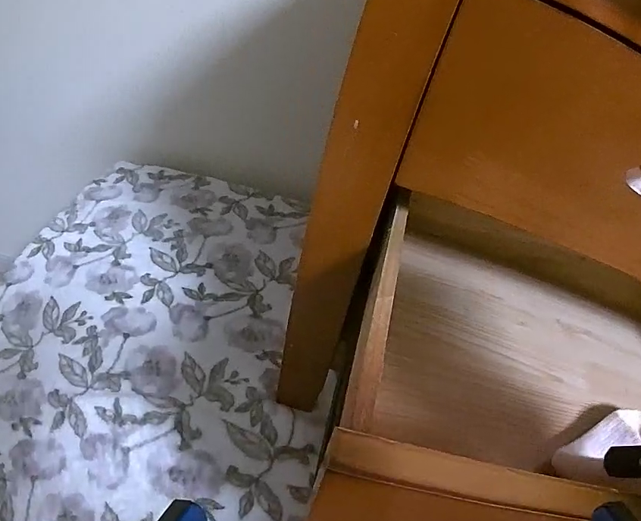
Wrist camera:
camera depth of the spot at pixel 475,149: 0.275 meters.
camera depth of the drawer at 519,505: 0.153 meters.
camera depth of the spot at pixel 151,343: 0.502 meters.
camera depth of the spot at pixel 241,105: 0.698 meters.
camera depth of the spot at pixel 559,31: 0.214 meters.
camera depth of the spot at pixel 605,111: 0.232 meters.
